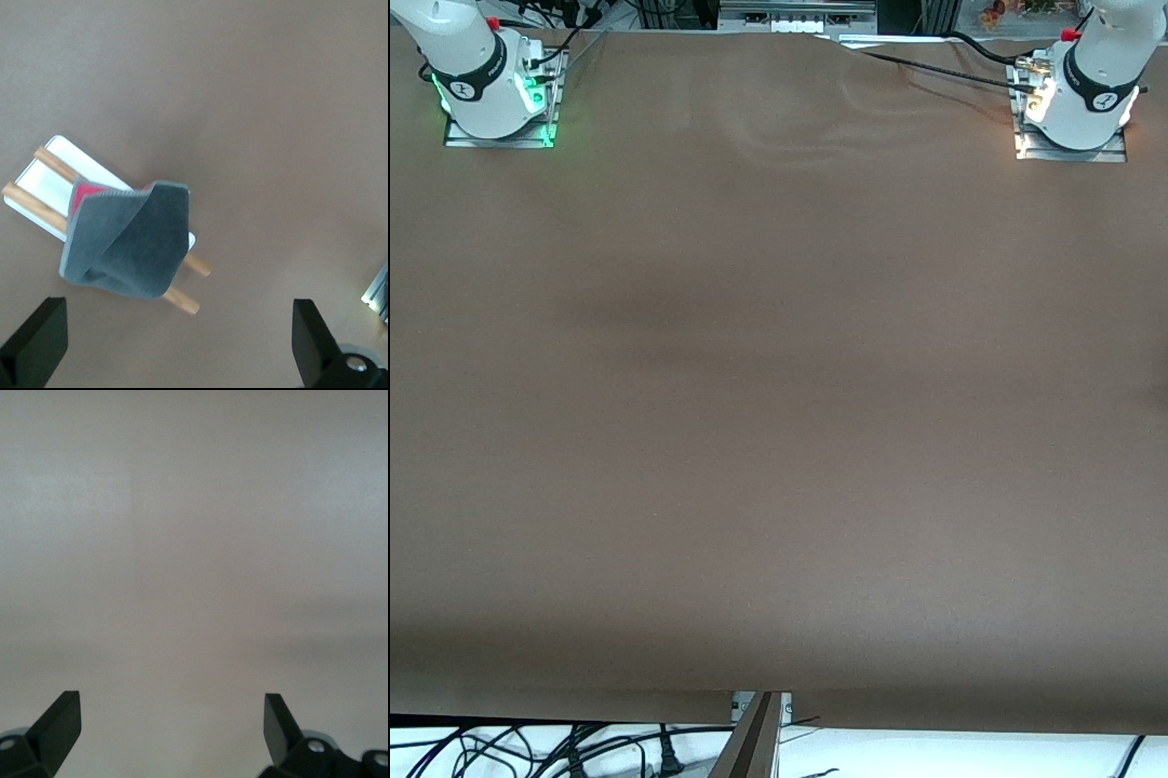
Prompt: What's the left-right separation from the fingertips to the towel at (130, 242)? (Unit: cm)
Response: left by 6.9

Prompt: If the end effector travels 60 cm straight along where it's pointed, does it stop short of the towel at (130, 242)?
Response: No.

